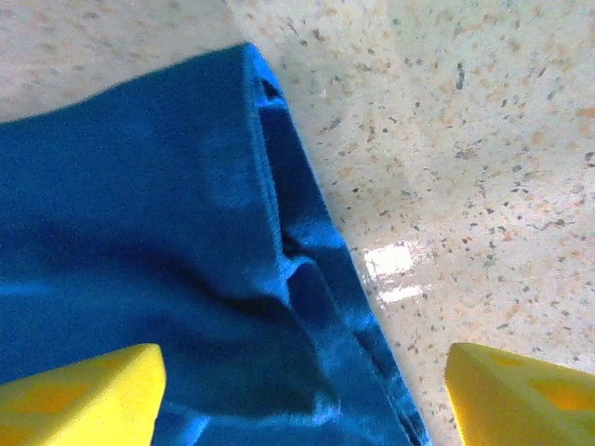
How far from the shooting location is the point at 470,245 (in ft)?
0.441

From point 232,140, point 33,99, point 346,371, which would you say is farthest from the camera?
point 346,371

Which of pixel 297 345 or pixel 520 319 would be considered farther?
pixel 520 319

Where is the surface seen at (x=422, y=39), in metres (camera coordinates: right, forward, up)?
(0.038, 0.112, 0.058)

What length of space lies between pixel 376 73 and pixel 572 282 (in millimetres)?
110

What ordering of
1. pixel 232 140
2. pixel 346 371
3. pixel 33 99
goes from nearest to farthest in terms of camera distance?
1. pixel 232 140
2. pixel 33 99
3. pixel 346 371

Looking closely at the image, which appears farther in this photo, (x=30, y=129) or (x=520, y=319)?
(x=520, y=319)

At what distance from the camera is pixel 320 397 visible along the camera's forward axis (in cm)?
11.0

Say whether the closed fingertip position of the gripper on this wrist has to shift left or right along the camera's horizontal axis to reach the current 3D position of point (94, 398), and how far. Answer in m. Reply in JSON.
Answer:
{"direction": "left", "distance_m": 0.038}

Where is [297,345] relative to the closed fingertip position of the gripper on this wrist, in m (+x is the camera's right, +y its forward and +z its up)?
(-0.002, 0.022, -0.003)

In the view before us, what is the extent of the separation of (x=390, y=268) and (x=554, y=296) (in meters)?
0.066

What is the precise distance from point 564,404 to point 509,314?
7.9 centimetres

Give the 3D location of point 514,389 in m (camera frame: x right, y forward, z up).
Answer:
(0.039, 0.066, -0.030)

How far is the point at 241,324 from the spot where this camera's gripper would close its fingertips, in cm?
3.0

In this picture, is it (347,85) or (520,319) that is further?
(520,319)

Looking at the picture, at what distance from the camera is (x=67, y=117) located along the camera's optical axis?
11.2cm

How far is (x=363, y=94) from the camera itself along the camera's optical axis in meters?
0.117

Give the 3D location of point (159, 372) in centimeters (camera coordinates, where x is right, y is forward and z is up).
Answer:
(-3.5, 9.2, -3.7)

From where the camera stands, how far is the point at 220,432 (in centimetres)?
15.9

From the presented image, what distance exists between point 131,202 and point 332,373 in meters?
0.098

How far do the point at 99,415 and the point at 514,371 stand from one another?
81mm

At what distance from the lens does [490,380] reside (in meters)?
0.073

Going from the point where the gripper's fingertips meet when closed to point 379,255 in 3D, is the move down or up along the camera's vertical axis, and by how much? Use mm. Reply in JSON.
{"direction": "up", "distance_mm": 24}

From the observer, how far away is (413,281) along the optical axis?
139 mm

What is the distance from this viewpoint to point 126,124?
107mm

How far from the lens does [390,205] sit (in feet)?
0.425

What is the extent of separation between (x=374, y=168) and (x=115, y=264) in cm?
9.4
